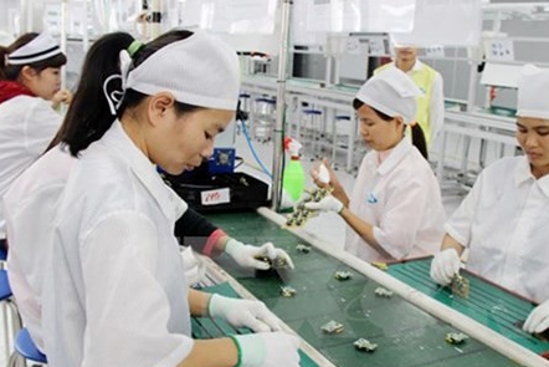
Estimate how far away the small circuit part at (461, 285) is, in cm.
152.7
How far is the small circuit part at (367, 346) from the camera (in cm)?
114.0
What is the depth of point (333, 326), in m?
1.210
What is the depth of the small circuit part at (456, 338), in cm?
121.6
